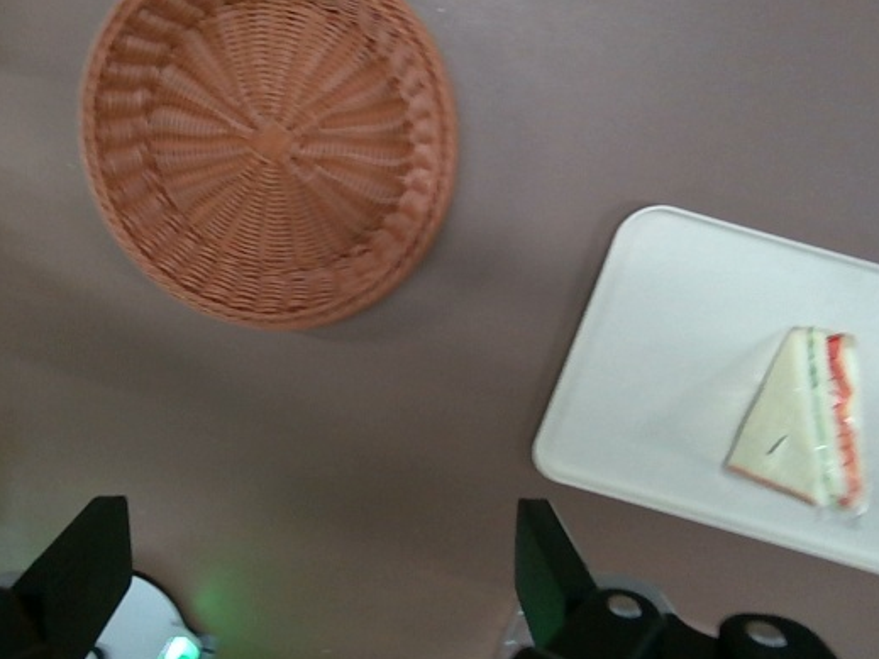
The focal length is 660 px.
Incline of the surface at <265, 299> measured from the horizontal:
52 deg
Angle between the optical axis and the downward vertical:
21 deg
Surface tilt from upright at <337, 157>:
88 deg
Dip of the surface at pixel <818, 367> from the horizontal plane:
1 deg
